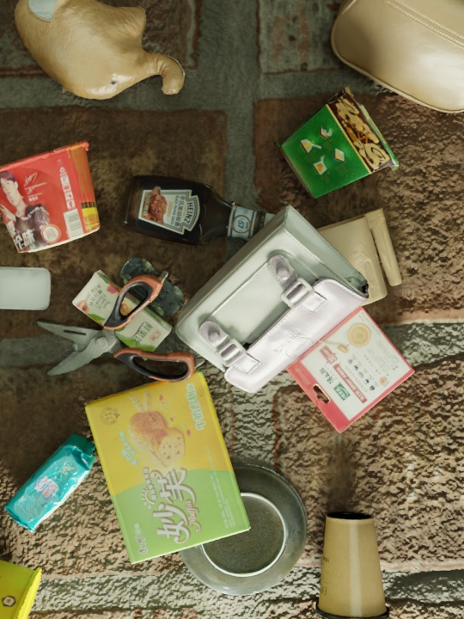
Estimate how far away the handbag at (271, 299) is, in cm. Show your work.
Edges: (331, 244), (211, 364)
Physical span ≈ 20.6 cm
Span in the image = √((331 − 211)² + (364 − 244)²) = 170 px
Focal length ≈ 790 px
Depth = focal length × physical span / span in the image = 790 × 20.6 / 170 = 95.7 cm
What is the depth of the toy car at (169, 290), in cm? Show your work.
Edges: (124, 262), (178, 310)
Physical span ≈ 9.3 cm
Span in the image = √((178 − 124)² + (310 − 262)²) = 72 px
Depth = focal length × physical span / span in the image = 790 × 9.3 / 72 = 102.0 cm
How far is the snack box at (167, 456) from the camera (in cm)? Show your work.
Edges: (142, 384), (190, 546)
Physical span ≈ 21.6 cm
Span in the image = √((190 − 142)² + (546 − 384)²) = 169 px
Depth = focal length × physical span / span in the image = 790 × 21.6 / 169 = 101.0 cm
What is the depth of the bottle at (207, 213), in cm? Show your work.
Edges: (129, 192), (271, 218)
Physical span ≈ 18.3 cm
Span in the image = √((271 − 129)² + (218 − 192)²) = 144 px
Depth = focal length × physical span / span in the image = 790 × 18.3 / 144 = 100.4 cm
